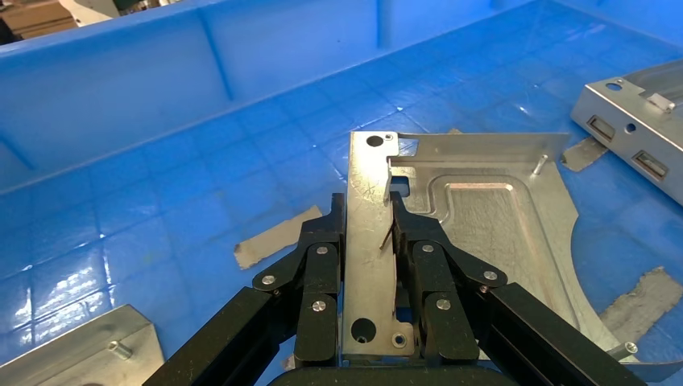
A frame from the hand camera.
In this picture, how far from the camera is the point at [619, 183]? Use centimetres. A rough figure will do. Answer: 29 cm.
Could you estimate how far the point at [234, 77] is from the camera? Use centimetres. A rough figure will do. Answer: 35 cm.
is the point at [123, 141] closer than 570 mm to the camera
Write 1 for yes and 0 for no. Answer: 1
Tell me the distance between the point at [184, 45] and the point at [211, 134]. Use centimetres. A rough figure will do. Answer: 8 cm.
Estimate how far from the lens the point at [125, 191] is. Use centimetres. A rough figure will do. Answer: 31 cm.
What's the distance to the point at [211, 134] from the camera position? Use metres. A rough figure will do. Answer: 0.35 m.
